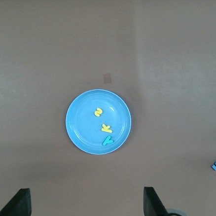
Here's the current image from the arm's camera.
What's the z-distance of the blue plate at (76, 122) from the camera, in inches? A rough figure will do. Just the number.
23
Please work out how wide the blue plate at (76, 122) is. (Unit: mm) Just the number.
200
